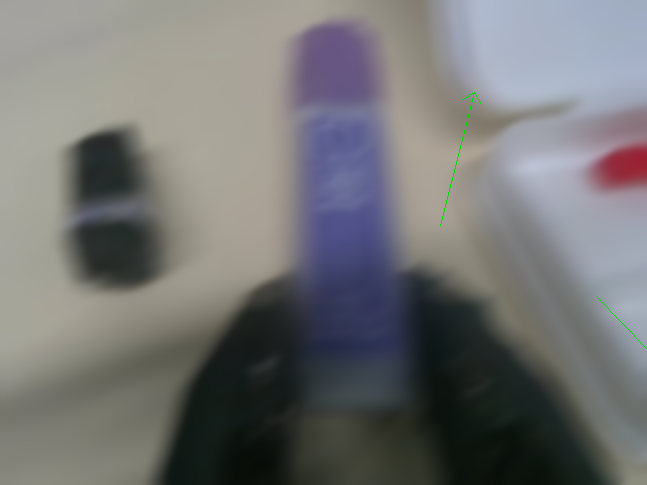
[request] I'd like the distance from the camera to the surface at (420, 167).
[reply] The camera sees the surface at (420, 167) at a depth of 13.1 cm.
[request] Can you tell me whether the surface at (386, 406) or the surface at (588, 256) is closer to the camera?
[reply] Looking at the surface at (386, 406) and the surface at (588, 256), what sits nearer the lens is the surface at (386, 406).
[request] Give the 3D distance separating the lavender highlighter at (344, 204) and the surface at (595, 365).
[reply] The surface at (595, 365) lies at a distance from the lavender highlighter at (344, 204) of about 6.3 cm.
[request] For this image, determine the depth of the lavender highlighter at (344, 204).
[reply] The scene depth at the lavender highlighter at (344, 204) is 10.1 cm.
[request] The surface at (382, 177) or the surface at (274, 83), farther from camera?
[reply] Between the surface at (382, 177) and the surface at (274, 83), the more distant from the lens is the surface at (274, 83).
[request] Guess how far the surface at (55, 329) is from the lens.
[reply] The camera sees the surface at (55, 329) at a depth of 10.1 cm.
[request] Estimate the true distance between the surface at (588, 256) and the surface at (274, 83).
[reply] The vector from the surface at (588, 256) to the surface at (274, 83) has a length of 11.0 cm.
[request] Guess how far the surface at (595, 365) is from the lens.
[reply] The surface at (595, 365) lies at roughly 9.0 cm from the camera.
